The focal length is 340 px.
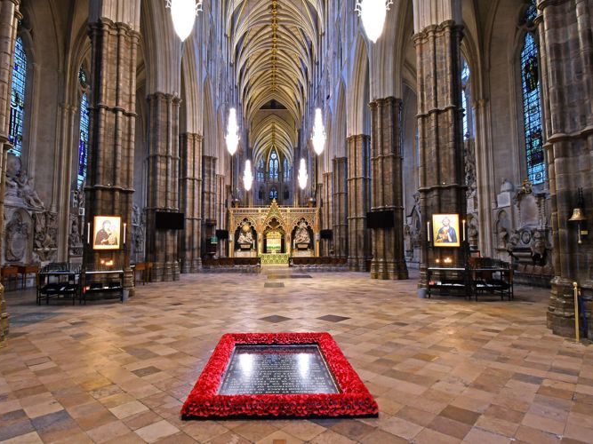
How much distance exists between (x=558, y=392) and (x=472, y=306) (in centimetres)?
608

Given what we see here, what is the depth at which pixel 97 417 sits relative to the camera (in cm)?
330

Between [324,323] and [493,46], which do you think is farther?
[493,46]

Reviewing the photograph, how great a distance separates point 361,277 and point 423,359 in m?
13.9

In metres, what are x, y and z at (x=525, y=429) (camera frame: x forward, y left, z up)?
(3.18, -2.09, -1.90)

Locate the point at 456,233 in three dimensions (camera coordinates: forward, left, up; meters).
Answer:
(12.05, -5.57, -0.39)

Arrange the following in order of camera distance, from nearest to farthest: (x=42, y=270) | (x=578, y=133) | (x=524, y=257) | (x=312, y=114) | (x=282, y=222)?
(x=578, y=133)
(x=42, y=270)
(x=524, y=257)
(x=282, y=222)
(x=312, y=114)

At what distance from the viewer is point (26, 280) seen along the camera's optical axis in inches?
583

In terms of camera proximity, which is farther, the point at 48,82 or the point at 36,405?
the point at 48,82

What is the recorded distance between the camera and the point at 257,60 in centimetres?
5242

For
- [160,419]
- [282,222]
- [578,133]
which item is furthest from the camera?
[282,222]

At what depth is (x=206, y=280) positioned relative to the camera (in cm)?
1739

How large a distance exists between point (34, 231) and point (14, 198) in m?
1.89

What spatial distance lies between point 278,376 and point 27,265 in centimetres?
1745

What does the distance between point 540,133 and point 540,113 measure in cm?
111

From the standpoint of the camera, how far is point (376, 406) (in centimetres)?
339

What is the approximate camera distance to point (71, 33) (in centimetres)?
1937

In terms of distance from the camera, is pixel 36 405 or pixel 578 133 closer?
pixel 36 405

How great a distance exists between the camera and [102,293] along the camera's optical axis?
10895mm

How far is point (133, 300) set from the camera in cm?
1076

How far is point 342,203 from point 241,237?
1359 cm

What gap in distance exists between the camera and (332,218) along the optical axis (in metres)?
32.5

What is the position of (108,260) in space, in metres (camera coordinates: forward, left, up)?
(11.53, 6.50, -1.34)
